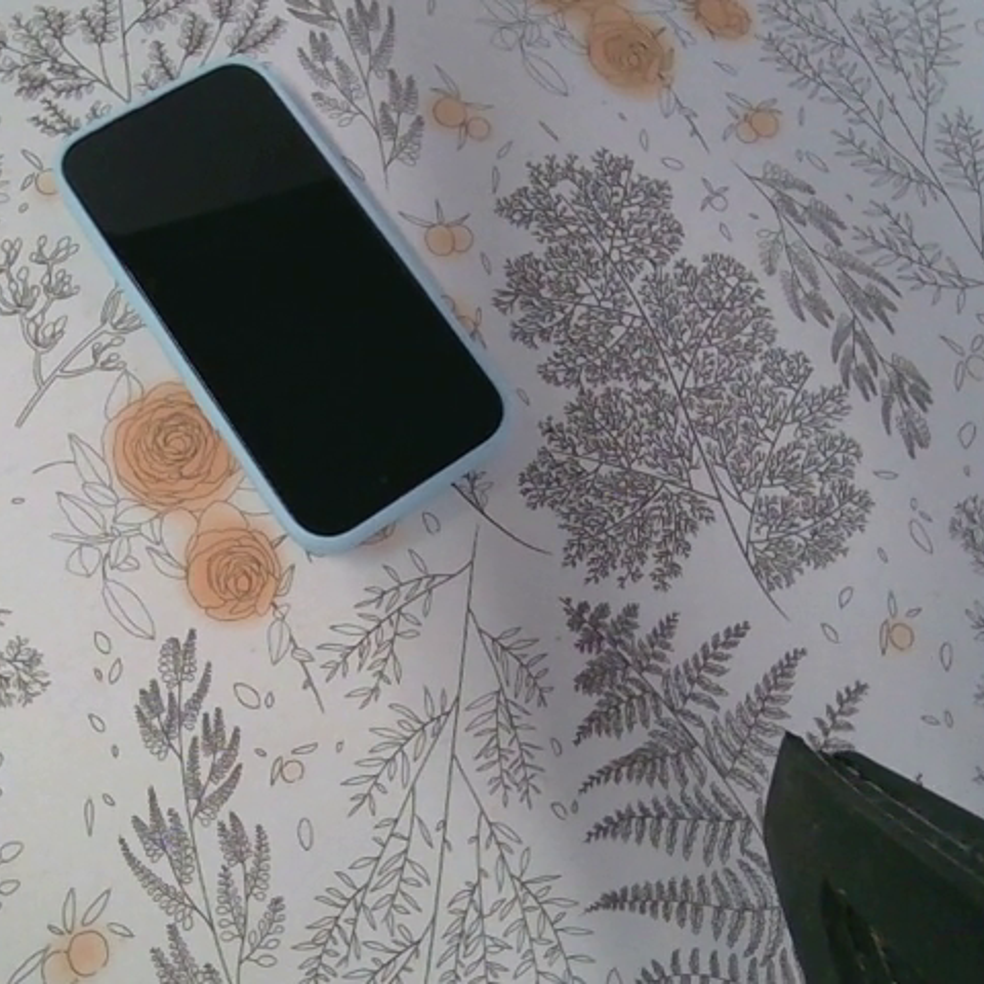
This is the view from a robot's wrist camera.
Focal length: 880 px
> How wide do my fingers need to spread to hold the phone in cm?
7.6cm
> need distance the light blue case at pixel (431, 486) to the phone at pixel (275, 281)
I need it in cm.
7.6cm
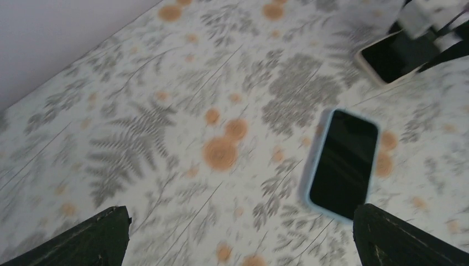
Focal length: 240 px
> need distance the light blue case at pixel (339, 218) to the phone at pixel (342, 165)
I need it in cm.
6.6cm
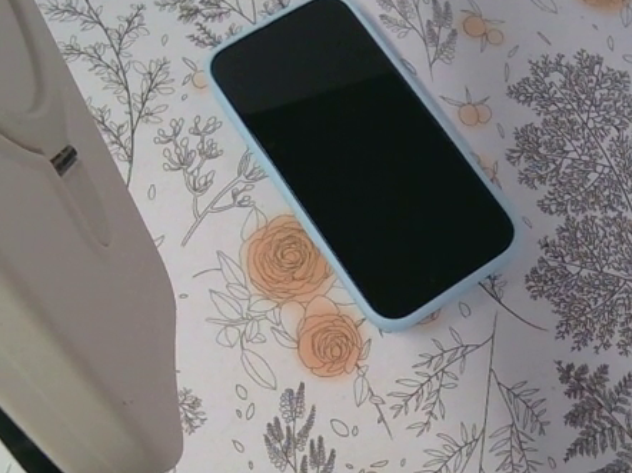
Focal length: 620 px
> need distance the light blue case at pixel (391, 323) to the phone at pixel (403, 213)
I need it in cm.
4.7cm
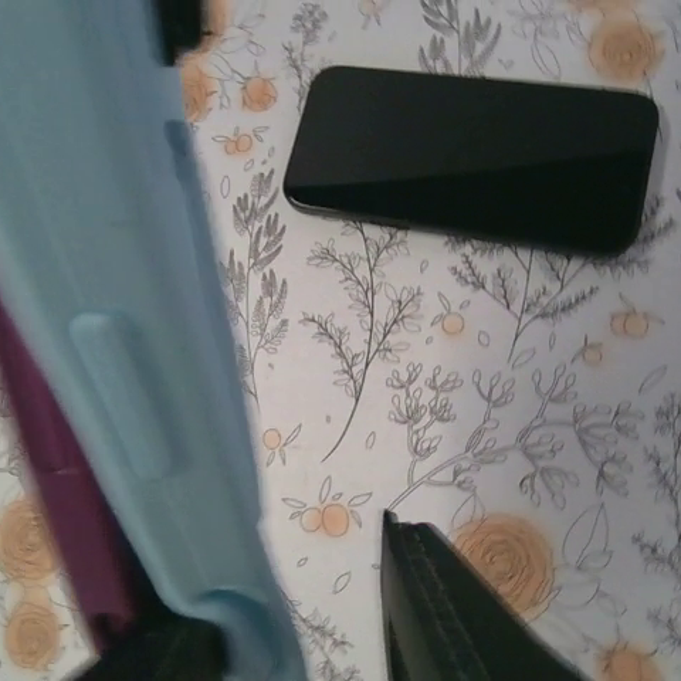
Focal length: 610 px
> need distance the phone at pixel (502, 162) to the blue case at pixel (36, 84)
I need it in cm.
24.3cm
